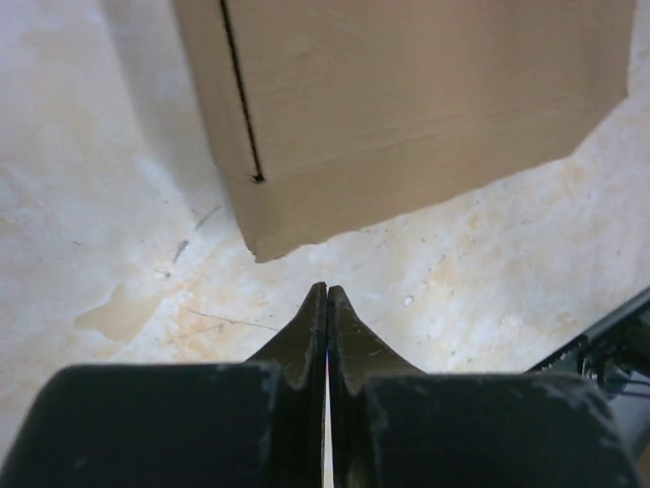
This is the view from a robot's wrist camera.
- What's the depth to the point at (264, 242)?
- I'd estimate 18.6 centimeters.
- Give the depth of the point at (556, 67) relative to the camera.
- 21.7 centimeters or so.
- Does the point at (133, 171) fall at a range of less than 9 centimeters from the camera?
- No.
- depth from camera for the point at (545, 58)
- About 21.2 centimeters from the camera.
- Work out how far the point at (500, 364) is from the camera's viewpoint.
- Maybe 40.6 centimeters.
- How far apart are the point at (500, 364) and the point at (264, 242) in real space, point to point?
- It's about 32.6 centimeters.
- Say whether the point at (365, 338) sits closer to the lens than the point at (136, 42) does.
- Yes.
